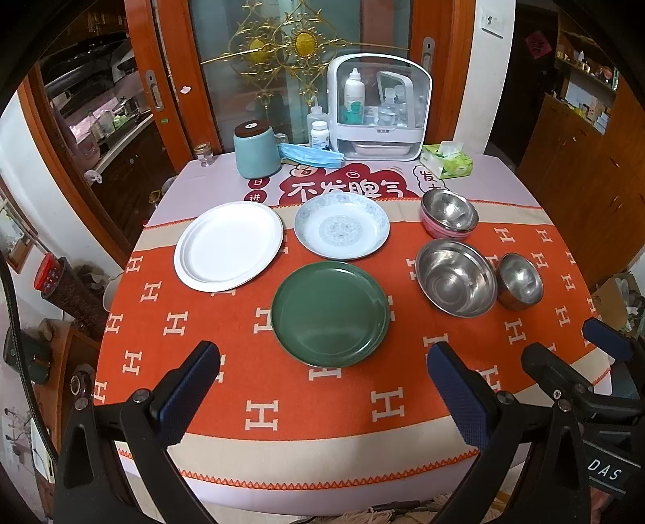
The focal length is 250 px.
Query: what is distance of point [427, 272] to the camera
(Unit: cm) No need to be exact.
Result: 40 centimetres
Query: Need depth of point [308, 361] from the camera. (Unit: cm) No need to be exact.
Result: 33 centimetres
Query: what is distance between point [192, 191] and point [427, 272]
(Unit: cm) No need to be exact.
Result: 62 centimetres
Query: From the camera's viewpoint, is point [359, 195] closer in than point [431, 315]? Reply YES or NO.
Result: NO
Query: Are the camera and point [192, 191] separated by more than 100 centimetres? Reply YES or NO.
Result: NO
